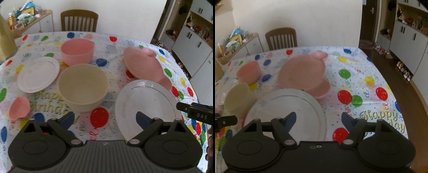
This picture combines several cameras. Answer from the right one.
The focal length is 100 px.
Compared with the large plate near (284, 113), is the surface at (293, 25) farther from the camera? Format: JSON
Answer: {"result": true}
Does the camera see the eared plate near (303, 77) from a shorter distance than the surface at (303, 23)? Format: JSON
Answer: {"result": true}
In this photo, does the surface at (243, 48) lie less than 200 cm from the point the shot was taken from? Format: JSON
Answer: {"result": true}
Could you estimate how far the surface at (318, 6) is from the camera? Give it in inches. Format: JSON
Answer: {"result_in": 30.8}
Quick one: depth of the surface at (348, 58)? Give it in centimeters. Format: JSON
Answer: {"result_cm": 41.1}
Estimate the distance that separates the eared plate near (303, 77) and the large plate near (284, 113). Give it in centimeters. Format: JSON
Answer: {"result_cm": 14.4}
